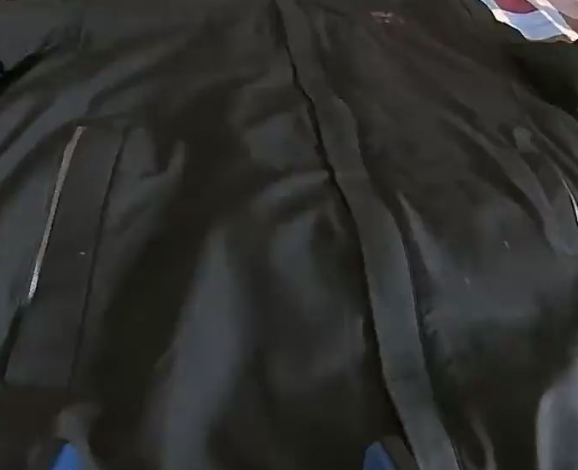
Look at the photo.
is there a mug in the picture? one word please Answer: no
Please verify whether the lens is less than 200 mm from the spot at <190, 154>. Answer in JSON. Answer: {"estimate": false}
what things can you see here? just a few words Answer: black jacket, patterned fabric, blue tips at the bottom edge
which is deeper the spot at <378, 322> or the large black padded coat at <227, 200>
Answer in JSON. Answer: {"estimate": "large black padded coat at <227, 200>"}
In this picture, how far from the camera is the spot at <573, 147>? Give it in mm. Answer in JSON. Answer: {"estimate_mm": 403}
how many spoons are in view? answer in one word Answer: zero
